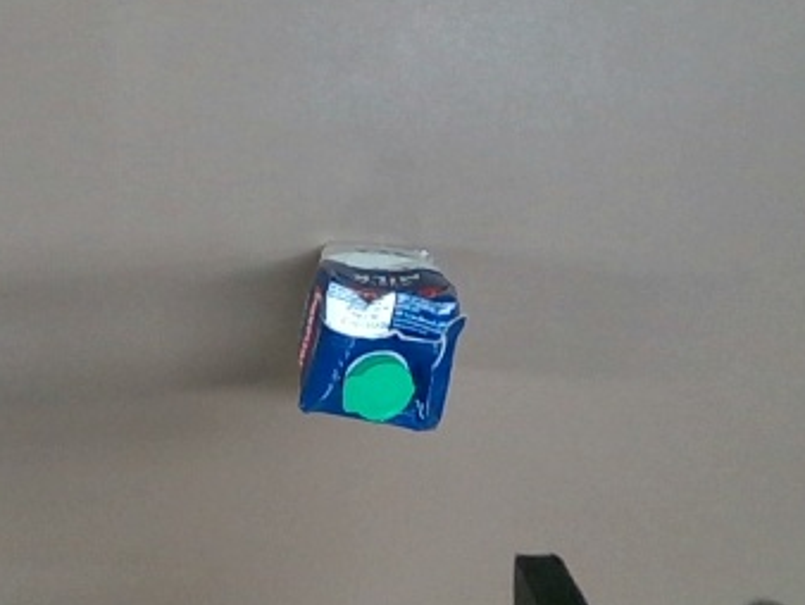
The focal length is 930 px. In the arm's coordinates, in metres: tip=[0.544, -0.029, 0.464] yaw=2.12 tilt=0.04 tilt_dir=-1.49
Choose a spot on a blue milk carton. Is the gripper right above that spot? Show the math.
Blue milk carton: pixel (384, 322)
Going straight down, the gripper lands at: (304, 257)
Offset right in the picture ~ 0.042 m
Offset up in the picture ~ -0.007 m
Picture right, in the arm's axes = (cos(yaw), sin(yaw)) = (cos(2.12), sin(2.12)) = (-0.522, 0.853)
Picture up, in the arm's axes = (-sin(yaw), cos(yaw)) = (-0.853, -0.522)
Move = offset right * picture right + offset up * picture up = 0.042 * (-0.522, 0.853) + (-0.007) * (-0.853, -0.522) = (-0.016, 0.039) m
New position = tip + move = (0.544, -0.029) + (-0.016, 0.039) = (0.528, 0.010) m
Length of the move = sqrt((-0.016)**2 + 0.039**2) = 0.042 m
Lined up (within 0.02 m)? 0.042 >= 0.02, so no
